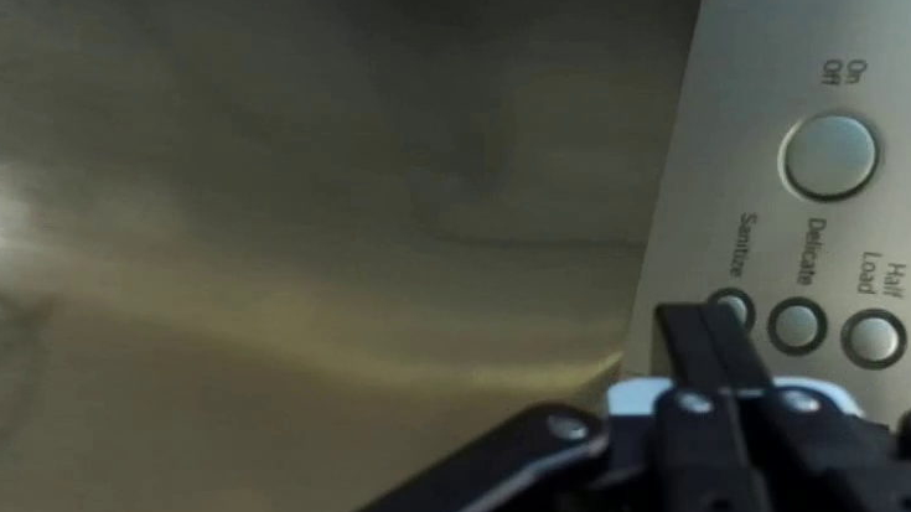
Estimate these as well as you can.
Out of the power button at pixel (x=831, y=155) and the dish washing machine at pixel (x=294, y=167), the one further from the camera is the dish washing machine.
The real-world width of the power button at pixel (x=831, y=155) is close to 2.2 centimetres.
